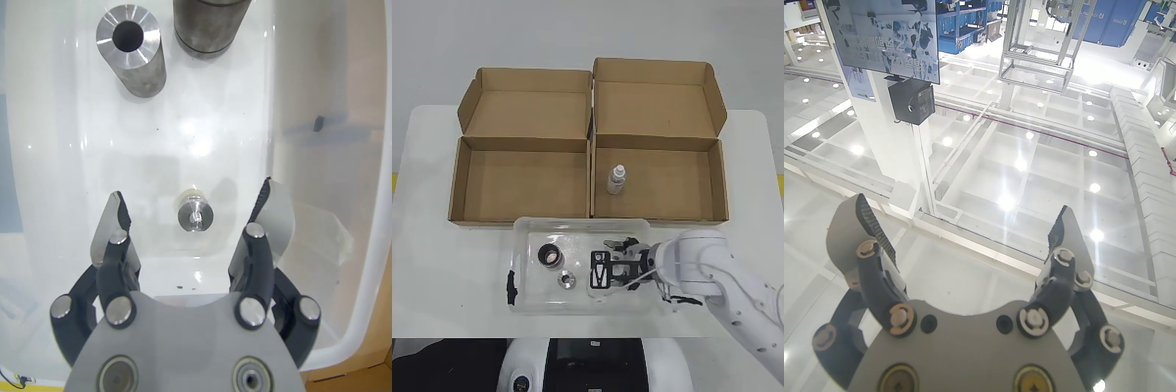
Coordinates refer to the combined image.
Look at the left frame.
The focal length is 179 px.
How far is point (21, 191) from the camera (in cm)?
15.4
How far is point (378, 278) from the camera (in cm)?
8.0
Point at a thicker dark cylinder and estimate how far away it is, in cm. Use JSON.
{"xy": [207, 26], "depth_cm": 10.8}
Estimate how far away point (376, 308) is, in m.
0.201
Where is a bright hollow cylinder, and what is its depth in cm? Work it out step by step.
Pixel: (134, 56)
Endpoints: (102, 56), (161, 46)
Apparent size = √((161 - 102)² + (56 - 46)²) = 60 px
True size ≈ 3.5 cm
Depth = focal length × true size / apparent size = 179 × 3.5 / 60 = 10.4 cm
